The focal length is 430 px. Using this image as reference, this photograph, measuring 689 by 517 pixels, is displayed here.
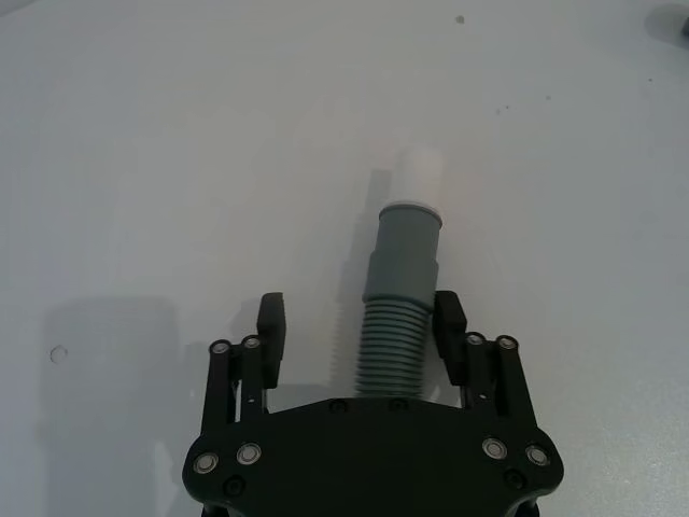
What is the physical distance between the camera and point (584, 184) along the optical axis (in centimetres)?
21.8

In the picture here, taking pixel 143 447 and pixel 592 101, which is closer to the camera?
pixel 143 447

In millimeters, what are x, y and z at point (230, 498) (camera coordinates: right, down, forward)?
(-25, 53, 90)

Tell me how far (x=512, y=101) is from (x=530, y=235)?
0.277ft

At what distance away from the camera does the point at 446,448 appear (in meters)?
0.100

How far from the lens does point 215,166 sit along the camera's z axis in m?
0.216

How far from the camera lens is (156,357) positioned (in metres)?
0.177

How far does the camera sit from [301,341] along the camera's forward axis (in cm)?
18.2

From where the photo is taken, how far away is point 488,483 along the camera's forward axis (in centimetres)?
9.3

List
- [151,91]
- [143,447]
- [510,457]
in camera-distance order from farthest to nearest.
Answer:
[151,91] > [143,447] > [510,457]

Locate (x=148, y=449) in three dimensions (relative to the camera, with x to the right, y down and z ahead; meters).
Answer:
(-0.077, 0.077, 0.163)

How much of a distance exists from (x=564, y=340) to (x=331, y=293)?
10.5 centimetres

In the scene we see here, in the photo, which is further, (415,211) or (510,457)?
(415,211)

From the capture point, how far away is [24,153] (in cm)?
21.6

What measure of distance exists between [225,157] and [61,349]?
11.4 cm

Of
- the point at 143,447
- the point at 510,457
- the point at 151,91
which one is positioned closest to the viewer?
the point at 510,457

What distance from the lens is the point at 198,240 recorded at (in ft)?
0.654

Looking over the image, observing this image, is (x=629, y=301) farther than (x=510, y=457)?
Yes

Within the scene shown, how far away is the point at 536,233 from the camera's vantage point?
0.206 meters

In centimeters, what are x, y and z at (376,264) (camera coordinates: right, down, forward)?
(1.2, 0.5, 17.1)

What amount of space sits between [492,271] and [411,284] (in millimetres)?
53

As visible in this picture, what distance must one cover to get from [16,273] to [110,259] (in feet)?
0.134

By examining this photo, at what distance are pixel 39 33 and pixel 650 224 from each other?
35.7 cm
